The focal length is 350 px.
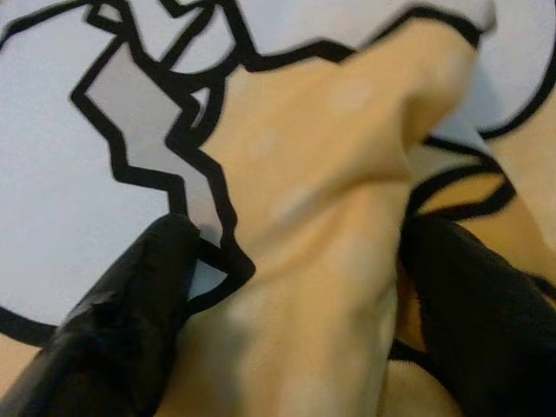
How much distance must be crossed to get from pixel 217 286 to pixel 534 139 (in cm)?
11.7

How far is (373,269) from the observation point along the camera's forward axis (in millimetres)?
77

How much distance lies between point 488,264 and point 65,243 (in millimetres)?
119

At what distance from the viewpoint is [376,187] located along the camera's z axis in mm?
83

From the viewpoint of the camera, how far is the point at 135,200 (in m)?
0.111

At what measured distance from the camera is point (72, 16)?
0.134 meters

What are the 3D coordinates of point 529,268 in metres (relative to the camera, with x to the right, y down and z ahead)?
(0.067, 0.017, 0.094)

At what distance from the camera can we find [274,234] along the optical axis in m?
0.089

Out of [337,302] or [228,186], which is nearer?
[337,302]

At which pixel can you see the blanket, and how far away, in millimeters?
[322, 199], 83 millimeters

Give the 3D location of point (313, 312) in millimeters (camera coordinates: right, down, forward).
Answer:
(7, 22, 74)

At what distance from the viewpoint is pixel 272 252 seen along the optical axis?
8.8cm

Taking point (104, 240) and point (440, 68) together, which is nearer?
point (440, 68)

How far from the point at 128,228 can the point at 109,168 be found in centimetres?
2.3

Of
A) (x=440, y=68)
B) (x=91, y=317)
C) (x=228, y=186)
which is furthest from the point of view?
(x=228, y=186)

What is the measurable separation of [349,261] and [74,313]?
0.176ft

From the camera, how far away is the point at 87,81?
5.09 inches

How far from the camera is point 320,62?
106mm
